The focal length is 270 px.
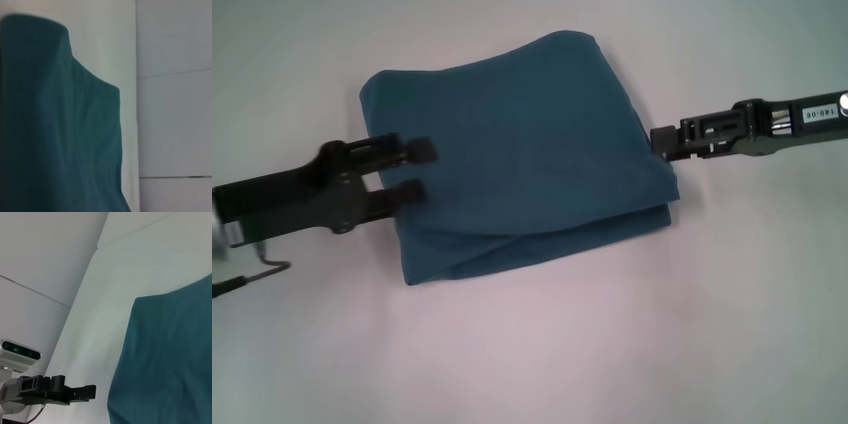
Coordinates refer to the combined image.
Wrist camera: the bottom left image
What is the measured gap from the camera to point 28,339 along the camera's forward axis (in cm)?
89.7

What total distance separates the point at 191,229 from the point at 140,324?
191 mm

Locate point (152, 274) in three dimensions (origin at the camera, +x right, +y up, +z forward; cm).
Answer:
(9.1, 8.5, 52.7)

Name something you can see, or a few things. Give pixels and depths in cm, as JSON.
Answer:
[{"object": "shirt", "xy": [189, 358], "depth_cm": 36.0}, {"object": "pale wall", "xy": [22, 261], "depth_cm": 86.9}]

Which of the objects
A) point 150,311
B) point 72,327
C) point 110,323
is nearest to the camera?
point 150,311

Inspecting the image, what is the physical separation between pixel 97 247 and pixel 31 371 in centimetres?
47.0

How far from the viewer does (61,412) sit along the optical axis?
64.2 cm

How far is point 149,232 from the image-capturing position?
0.612m

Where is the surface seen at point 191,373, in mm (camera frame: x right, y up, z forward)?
(111, -72, 348)

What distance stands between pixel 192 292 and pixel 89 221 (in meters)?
0.637

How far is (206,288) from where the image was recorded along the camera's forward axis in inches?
15.12

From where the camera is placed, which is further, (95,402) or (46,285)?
(46,285)

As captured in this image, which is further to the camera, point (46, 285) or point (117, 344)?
point (46, 285)

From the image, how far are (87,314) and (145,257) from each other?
9.46 inches

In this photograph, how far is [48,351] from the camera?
3.022 feet

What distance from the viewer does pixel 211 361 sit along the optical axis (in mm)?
329

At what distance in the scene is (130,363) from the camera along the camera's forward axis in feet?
1.509

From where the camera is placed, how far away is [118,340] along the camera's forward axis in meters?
0.544
